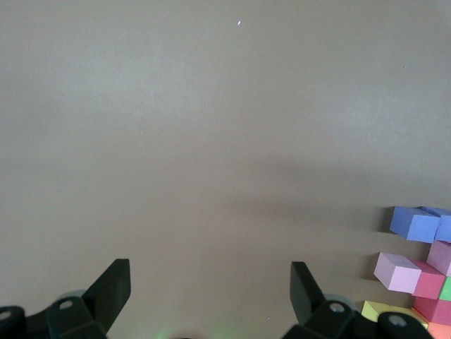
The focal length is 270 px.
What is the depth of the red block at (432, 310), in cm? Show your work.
Physical span ≈ 5.2 cm
Edges: (431, 322), (434, 299)
Apparent span = √((434 - 431)² + (322 - 299)²) = 23 px
Distance from the camera = focal length · physical span / apparent span = 270 · 5.2 / 23 = 61.0 cm
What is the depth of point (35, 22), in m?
0.551
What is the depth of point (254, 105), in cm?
58.5
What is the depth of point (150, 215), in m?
0.630
